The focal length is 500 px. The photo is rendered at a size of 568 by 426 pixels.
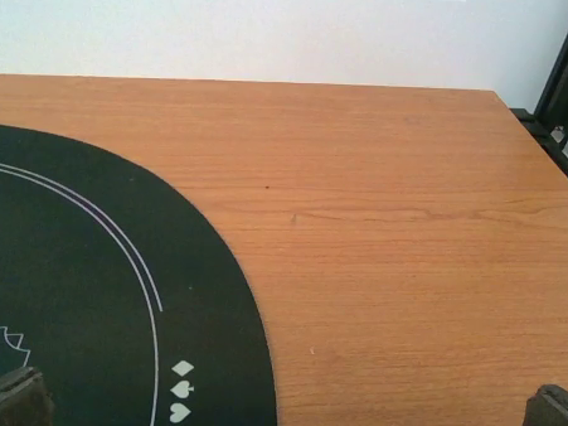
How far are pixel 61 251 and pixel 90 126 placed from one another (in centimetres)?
14.4

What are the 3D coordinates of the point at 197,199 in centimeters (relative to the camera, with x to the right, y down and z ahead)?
(-5.6, -0.8, 31.7)

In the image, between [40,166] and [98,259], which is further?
[40,166]

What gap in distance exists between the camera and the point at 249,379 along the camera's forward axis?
8.43 inches

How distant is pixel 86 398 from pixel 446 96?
40.4cm

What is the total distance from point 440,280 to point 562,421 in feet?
0.66

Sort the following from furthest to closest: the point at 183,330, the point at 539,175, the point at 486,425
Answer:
the point at 539,175
the point at 183,330
the point at 486,425

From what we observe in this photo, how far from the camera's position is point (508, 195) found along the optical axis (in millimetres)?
344

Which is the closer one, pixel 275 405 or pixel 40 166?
pixel 275 405

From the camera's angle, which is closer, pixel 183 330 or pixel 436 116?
pixel 183 330

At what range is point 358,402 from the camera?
21.0cm

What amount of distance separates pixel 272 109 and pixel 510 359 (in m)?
0.28

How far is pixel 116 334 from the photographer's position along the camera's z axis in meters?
0.23

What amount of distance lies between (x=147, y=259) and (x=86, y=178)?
93 mm

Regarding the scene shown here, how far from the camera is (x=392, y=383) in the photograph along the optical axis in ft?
0.72

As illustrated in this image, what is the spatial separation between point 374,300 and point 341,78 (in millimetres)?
275

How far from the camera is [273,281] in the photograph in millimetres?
265

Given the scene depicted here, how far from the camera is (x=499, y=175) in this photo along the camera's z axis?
0.36m

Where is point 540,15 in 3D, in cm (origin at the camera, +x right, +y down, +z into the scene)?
(23.1, -17.7, 44.6)

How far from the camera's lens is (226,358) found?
22.2 cm

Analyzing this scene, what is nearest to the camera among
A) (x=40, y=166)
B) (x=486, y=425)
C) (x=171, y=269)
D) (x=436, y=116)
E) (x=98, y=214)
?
(x=486, y=425)

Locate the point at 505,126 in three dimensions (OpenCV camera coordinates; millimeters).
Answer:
(192, -75, 429)

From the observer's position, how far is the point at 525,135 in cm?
41.8
